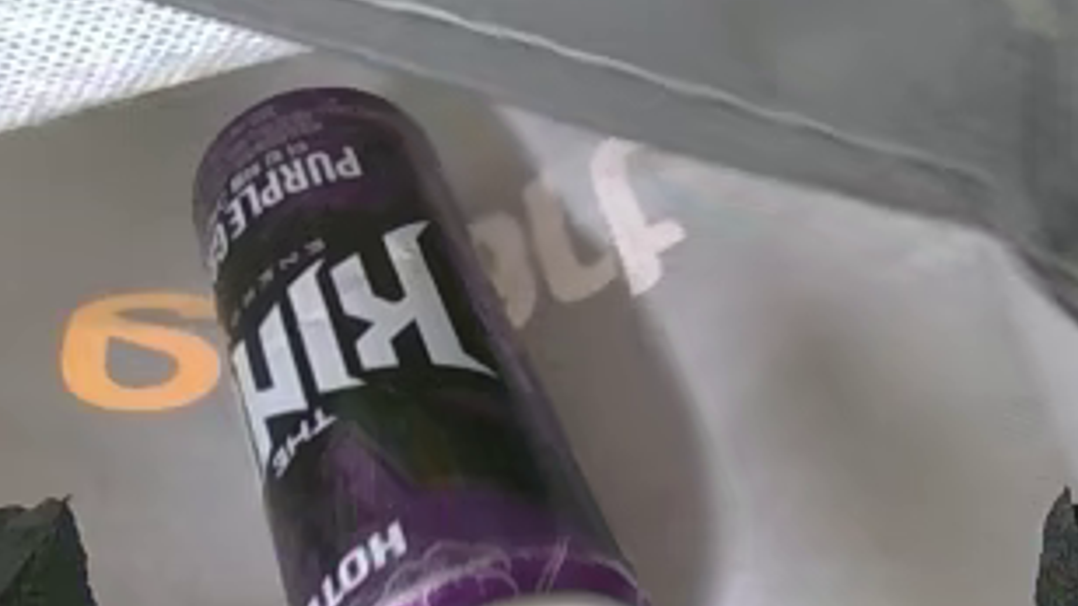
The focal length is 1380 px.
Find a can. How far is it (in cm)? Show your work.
Location: (404, 432)
Edges: (264, 492), (543, 399)
Apparent size = sqrt((543 - 264)^2 + (492 - 399)^2) = 294 px
Physical size ≈ 5.4 cm
Distance from the camera = focal length * physical size / apparent size = 1380 * 5.4 / 294 = 25.3 cm
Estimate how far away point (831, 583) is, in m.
0.31
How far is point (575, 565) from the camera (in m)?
0.23
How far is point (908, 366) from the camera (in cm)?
33.5
